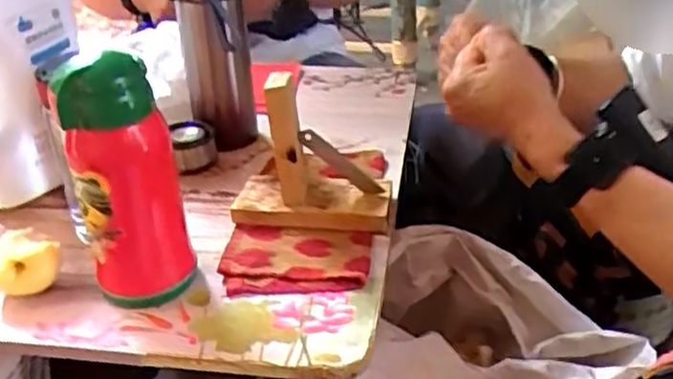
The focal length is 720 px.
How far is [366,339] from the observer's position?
0.55 meters

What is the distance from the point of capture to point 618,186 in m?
0.50

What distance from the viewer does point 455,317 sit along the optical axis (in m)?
0.86

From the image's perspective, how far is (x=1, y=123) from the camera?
695 millimetres

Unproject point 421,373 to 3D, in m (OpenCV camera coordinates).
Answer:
(0.080, 0.173, 0.678)

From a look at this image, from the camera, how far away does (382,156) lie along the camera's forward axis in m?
0.78

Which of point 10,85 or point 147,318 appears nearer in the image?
point 147,318

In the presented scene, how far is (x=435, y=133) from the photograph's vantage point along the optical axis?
1263 millimetres

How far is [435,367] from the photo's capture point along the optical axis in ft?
2.24

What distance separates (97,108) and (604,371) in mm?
547

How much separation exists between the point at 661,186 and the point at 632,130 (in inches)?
2.09

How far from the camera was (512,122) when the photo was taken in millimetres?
544

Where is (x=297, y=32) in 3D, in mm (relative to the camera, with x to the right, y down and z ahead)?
(-67, -272, 1246)

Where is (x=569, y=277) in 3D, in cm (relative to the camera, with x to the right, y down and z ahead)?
(29.6, 11.1, 91.5)

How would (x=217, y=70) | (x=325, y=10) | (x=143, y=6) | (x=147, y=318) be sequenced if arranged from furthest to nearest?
1. (x=325, y=10)
2. (x=143, y=6)
3. (x=217, y=70)
4. (x=147, y=318)

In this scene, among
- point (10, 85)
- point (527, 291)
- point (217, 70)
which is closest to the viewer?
point (10, 85)

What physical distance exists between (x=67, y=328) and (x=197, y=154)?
0.26 meters

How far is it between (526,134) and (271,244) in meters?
0.25

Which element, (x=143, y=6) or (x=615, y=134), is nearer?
(x=615, y=134)

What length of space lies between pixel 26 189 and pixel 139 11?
51.5 cm

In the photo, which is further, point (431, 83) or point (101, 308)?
point (431, 83)

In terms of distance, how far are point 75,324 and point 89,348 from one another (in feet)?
0.09

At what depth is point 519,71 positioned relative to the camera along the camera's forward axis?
0.57 meters
